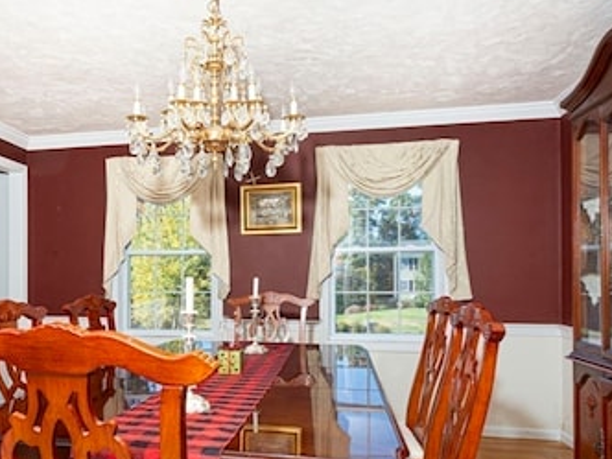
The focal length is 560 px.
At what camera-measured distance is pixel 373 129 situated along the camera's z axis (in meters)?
4.56

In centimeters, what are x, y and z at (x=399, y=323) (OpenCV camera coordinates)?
(69, 74, 451)

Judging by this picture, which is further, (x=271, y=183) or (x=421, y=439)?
(x=271, y=183)

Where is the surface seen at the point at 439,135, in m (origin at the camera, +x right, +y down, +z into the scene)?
(0.95, -0.68, 4.54)

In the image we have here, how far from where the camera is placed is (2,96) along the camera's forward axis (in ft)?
11.8

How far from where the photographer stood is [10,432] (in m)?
0.94

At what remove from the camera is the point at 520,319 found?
4.43m

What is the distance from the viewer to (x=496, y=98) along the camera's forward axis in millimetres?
4293

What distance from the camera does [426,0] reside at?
2756mm

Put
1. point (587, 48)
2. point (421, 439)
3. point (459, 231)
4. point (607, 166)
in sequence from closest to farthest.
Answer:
point (421, 439)
point (607, 166)
point (587, 48)
point (459, 231)

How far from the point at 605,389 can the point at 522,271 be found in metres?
1.89

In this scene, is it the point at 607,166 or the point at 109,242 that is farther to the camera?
the point at 109,242

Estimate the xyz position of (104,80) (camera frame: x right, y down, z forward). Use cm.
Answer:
(-126, -93, 343)

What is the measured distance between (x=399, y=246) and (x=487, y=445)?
5.07ft

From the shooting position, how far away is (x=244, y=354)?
9.12 feet

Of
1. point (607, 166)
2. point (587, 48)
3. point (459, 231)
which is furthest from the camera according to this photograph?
point (459, 231)

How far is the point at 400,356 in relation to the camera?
4.41 meters

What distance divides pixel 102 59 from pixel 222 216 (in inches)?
66.5

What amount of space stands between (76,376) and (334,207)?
12.0ft

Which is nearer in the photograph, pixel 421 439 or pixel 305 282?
pixel 421 439

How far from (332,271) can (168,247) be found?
4.56 ft

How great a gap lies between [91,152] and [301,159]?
179 cm

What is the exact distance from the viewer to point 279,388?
210 cm
